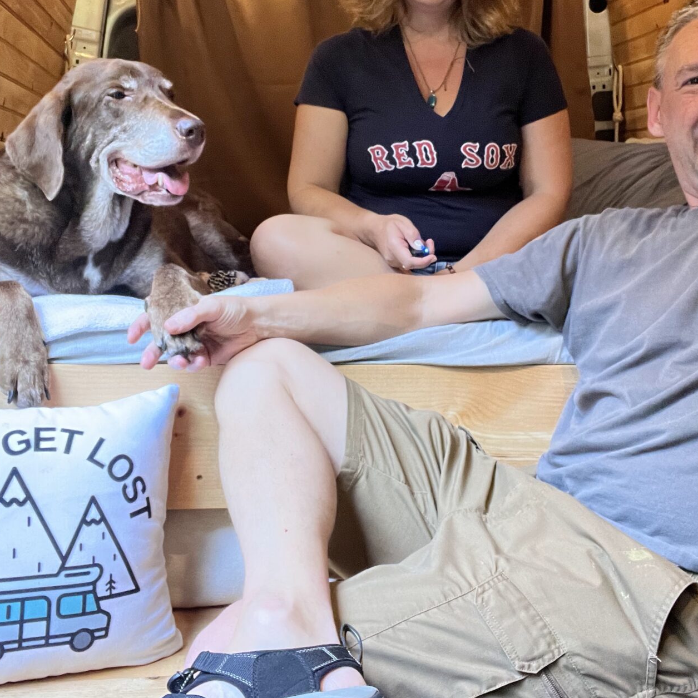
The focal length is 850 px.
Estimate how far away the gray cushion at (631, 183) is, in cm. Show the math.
Edges: (564, 214), (684, 199)
True size ≈ 34.0 cm
Size in pixels = √((684 − 564)² + (214 − 199)²) = 121 px
Depth = focal length × true size ÷ size in pixels = 850 × 34.0 ÷ 121 = 238.8 cm
